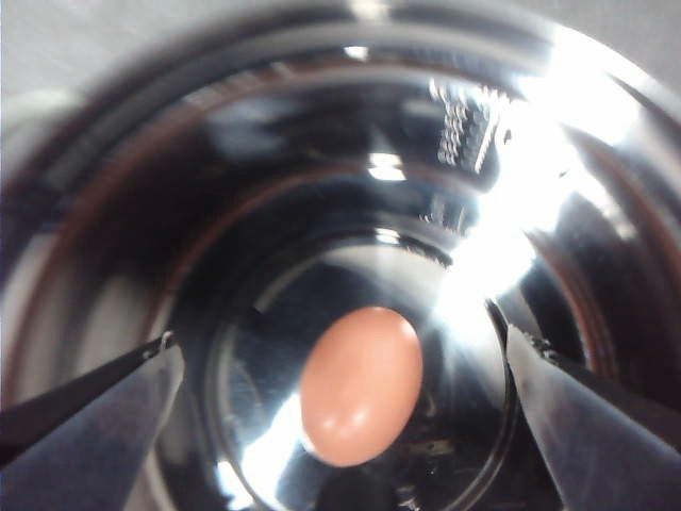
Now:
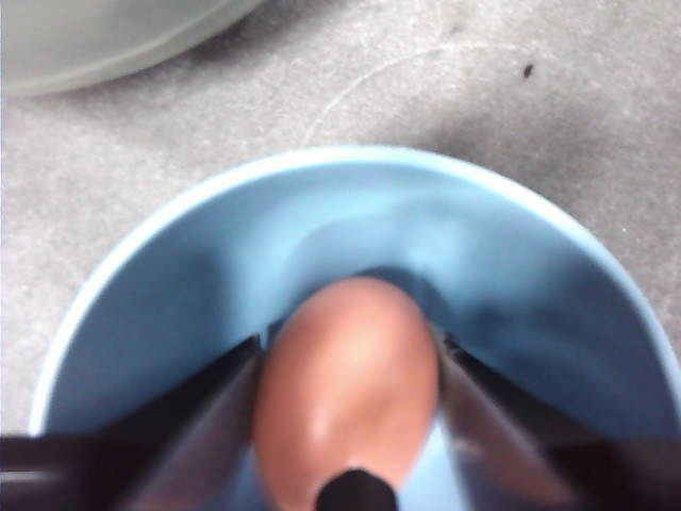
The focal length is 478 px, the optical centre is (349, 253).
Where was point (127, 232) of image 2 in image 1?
out of view
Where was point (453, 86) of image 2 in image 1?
out of view
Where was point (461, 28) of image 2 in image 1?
out of view
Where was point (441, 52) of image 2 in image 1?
out of view
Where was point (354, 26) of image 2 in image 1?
out of view
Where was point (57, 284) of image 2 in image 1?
out of view
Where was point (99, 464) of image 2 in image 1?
on the gripper
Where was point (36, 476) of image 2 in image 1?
on the gripper
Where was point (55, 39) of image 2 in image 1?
out of view
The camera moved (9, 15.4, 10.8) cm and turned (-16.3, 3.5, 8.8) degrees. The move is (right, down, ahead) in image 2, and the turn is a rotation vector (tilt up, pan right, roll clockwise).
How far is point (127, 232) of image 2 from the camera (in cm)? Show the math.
In image 1: out of view, so can't triangulate
Depth by eye ≈ 14.9 cm
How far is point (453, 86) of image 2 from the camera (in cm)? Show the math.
In image 1: out of view, so can't triangulate
Depth by eye ≈ 14.2 cm
